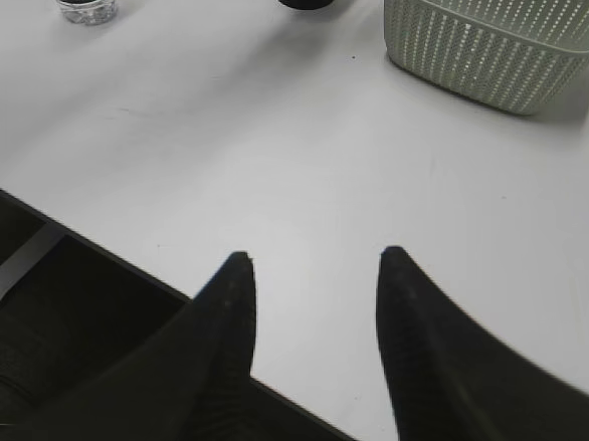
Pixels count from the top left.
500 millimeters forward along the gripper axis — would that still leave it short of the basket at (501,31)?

No.

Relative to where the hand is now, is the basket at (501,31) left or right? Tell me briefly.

With the gripper as reference, the basket at (501,31) sits to the right.

